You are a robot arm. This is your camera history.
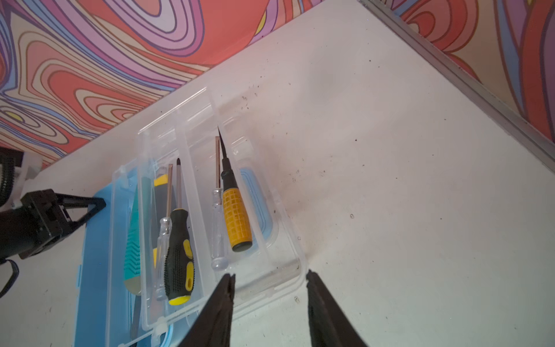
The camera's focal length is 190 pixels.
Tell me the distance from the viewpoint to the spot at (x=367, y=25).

38.7 centimetres.

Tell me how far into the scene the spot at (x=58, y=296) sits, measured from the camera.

39.1 centimetres.

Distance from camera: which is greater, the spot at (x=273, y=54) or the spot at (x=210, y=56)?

The spot at (x=210, y=56).

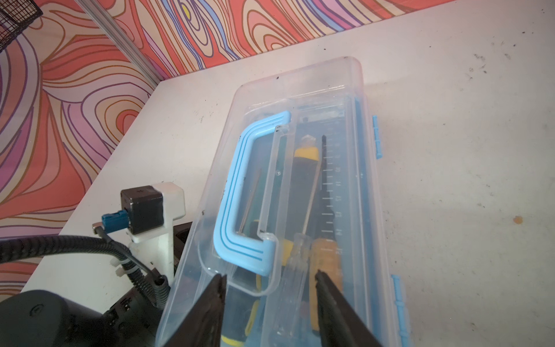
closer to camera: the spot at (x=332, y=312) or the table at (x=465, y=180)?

The spot at (x=332, y=312).

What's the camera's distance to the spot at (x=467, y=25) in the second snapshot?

30.9 centimetres.

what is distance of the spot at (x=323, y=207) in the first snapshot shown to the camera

28.1 centimetres.

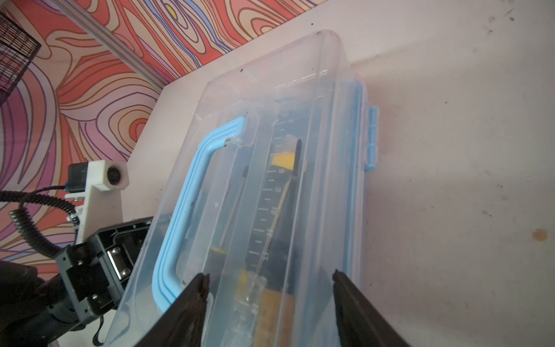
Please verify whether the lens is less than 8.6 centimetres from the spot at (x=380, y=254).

No.

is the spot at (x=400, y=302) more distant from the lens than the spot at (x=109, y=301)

No.

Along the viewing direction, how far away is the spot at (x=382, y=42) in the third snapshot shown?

26.0 centimetres.

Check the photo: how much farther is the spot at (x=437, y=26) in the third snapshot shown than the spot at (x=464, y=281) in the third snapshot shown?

8.8 centimetres.

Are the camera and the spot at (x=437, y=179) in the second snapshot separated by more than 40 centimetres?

No.

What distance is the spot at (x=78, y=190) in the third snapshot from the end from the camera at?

51.4 centimetres.

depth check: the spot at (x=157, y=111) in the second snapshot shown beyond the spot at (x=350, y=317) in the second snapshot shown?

Yes.

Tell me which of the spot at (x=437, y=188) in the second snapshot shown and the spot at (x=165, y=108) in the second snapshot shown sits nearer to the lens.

The spot at (x=437, y=188) in the second snapshot shown.

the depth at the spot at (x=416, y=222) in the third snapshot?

16.5 centimetres.

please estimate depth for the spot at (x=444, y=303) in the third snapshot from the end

20.2 centimetres.

